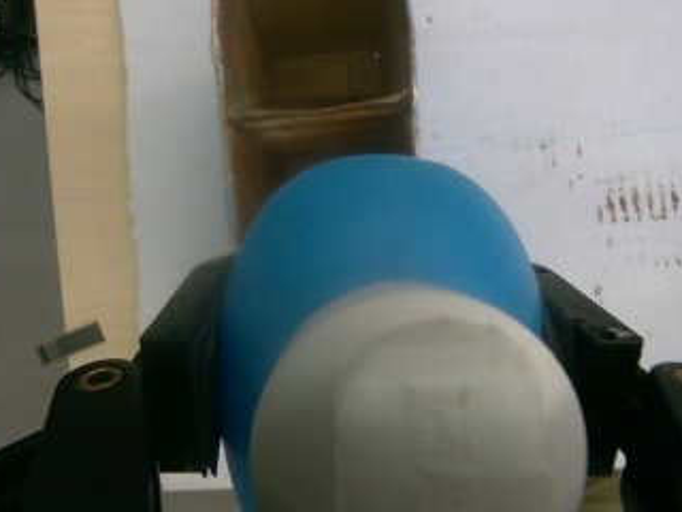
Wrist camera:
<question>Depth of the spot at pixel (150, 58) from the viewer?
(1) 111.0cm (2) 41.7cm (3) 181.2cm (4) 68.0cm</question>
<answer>(2) 41.7cm</answer>
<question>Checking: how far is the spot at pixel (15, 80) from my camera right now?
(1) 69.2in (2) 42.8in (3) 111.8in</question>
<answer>(2) 42.8in</answer>
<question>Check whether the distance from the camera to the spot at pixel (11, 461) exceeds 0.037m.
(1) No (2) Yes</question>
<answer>(2) Yes</answer>
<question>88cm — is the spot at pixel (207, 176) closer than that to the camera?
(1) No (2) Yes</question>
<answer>(2) Yes</answer>
